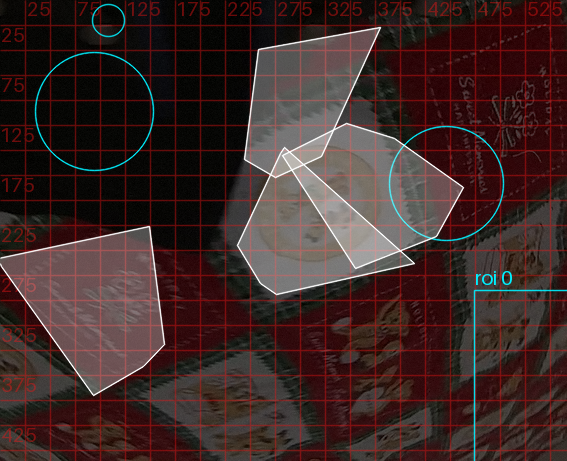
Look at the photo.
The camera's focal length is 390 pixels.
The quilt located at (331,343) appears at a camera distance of 8 inches.
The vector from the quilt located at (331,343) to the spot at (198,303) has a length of 3 inches.
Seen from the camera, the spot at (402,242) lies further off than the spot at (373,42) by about 2 inches.
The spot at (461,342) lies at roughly 9 inches from the camera.
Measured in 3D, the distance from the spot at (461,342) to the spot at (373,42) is 8 inches.
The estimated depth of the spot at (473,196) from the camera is 7 inches.
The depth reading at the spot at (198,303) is 7 inches.
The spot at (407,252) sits 7 inches from the camera.
